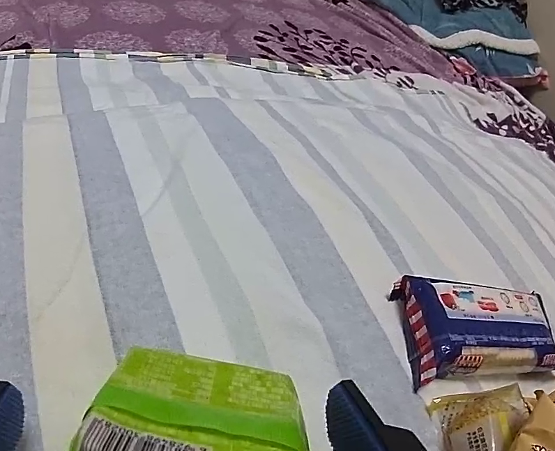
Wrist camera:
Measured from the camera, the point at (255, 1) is 0.77 metres away.
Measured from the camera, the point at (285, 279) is 0.20 metres away.
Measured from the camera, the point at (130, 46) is 0.49 metres away.
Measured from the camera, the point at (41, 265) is 0.16 metres away.
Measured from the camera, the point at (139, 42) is 0.51 metres away.
